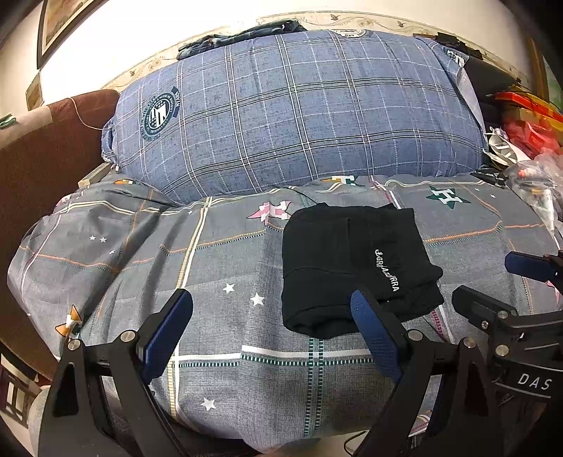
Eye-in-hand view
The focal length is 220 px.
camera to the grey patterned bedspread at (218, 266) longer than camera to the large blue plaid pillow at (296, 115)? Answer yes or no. No
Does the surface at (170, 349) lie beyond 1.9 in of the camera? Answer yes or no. Yes
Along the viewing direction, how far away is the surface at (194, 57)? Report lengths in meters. 0.470
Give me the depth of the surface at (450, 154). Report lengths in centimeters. 44.0
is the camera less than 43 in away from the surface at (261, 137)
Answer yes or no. Yes
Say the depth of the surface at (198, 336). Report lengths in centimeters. 22.7
